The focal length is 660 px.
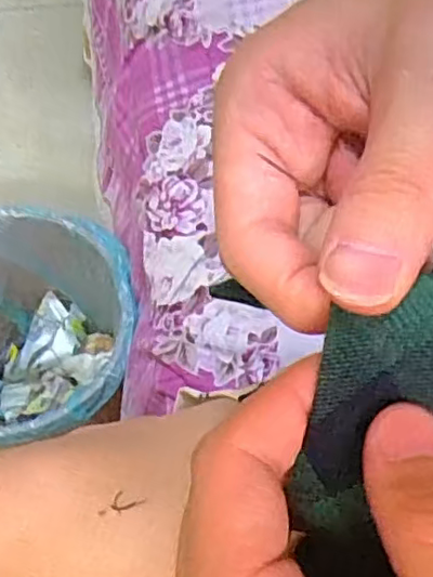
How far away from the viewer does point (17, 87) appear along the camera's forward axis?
1134 mm

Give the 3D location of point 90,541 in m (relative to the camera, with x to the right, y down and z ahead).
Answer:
(-0.045, 0.091, 0.229)

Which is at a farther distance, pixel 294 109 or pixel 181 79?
pixel 181 79

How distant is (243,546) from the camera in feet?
0.37

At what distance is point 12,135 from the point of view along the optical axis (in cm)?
109.9

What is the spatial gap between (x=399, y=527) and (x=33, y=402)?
2.603ft

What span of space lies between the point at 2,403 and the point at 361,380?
81.4cm

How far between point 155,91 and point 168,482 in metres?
0.45

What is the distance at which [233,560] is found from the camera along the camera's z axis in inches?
4.34

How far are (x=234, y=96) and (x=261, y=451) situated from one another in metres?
0.09

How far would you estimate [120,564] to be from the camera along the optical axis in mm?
227

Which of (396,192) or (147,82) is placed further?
(147,82)

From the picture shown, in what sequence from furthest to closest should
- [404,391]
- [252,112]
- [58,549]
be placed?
[58,549], [252,112], [404,391]

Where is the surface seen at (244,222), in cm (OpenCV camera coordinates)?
(0.7, -1.5, 15.7)

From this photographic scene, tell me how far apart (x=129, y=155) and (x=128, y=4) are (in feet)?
0.45

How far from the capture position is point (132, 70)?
649 mm

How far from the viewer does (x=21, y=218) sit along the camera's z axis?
0.73 meters

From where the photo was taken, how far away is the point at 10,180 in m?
1.07

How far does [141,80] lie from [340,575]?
554 millimetres

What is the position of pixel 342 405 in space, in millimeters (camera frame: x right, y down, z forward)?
(26, 24, 134)

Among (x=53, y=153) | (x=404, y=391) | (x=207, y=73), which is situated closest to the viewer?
(x=404, y=391)

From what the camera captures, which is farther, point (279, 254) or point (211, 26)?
point (211, 26)

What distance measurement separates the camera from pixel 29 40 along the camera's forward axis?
3.835 ft
